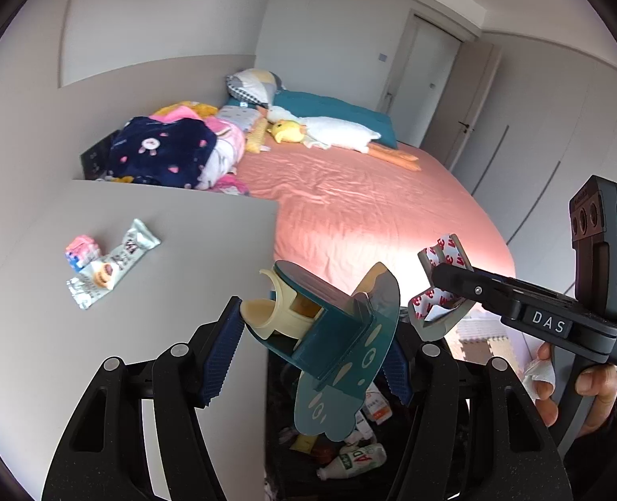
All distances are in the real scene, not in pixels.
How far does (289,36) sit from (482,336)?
3.23 meters

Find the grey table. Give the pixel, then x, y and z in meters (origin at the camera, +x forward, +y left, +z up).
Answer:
(106,351), at (0.179, 0.214, -0.109)

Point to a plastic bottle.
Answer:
(354, 459)

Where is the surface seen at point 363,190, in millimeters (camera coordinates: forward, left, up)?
(1155, -265, 292)

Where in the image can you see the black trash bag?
(338,443)

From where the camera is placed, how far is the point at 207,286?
0.910ft

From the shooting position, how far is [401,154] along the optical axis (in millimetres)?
1532

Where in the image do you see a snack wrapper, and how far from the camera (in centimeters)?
(114, 267), 23.2 centimeters

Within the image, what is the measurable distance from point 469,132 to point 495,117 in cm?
38.1

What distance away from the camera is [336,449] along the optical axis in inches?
14.66

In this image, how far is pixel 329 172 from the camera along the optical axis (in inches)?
47.53

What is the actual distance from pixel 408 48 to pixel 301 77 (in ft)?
6.80

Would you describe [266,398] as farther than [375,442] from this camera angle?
No

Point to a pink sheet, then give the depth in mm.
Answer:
[366,207], 1047 mm

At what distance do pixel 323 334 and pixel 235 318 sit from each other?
3.9 centimetres

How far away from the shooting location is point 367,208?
1049 mm

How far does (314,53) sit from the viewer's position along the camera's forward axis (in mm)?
2071

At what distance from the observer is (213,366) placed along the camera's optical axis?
75 millimetres

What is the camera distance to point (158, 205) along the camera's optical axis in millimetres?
351

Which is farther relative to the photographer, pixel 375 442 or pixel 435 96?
pixel 435 96

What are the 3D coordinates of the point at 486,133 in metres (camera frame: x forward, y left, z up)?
(1.871, -1.880, 1.219)

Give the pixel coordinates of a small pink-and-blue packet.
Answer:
[80, 251]

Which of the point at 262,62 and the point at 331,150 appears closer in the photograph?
the point at 331,150
